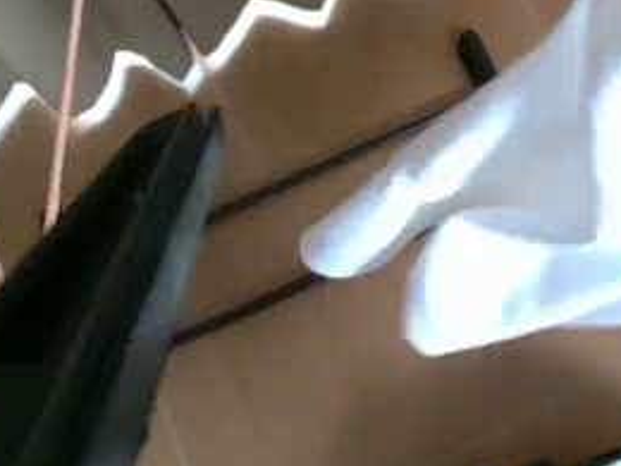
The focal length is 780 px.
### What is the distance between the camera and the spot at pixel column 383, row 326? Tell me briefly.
About 1.27 m from the camera.

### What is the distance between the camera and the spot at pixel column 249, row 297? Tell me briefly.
About 1.30 m from the camera.

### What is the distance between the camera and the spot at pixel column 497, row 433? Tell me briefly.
About 1.21 m from the camera.

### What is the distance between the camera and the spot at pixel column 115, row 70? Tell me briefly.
About 1.36 m from the camera.

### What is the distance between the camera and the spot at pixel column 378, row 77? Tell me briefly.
About 1.34 m from the camera.

